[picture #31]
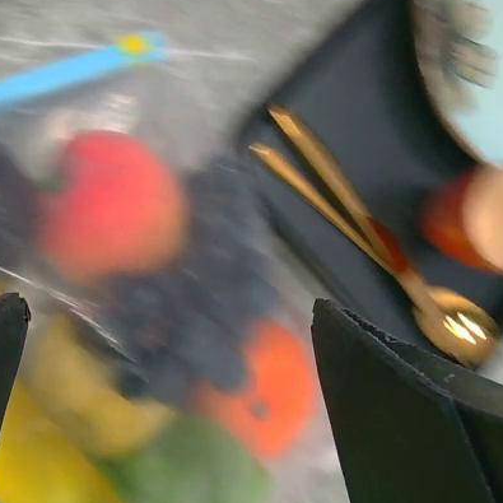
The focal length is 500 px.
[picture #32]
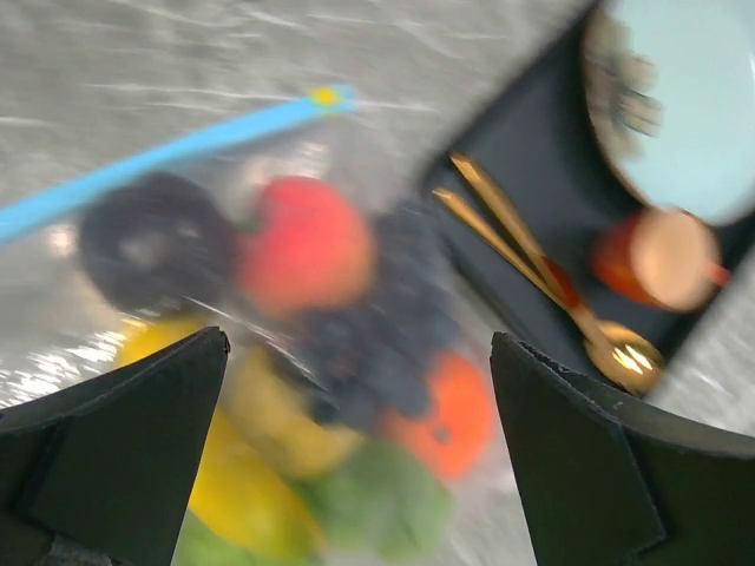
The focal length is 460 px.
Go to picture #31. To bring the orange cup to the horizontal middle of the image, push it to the left.
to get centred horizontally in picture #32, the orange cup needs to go left.
